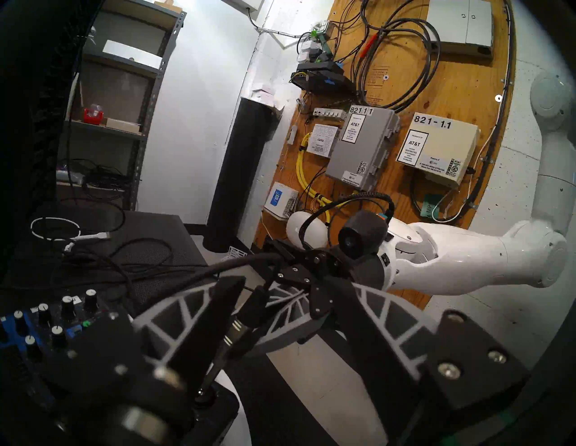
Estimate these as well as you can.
Measured from the camera, the surface at (365, 430) sits behind the surface at (446, 272) by 48.6 centimetres.
Seen from the camera, the surface at (315, 437) lies at a depth of 18.1 centimetres.
Looking at the surface at (399, 317) and the surface at (489, 319), what sits nearer the lens is the surface at (399, 317).
Taking depth into account, the surface at (489, 319) and the surface at (446, 272) are 79.4 centimetres apart.
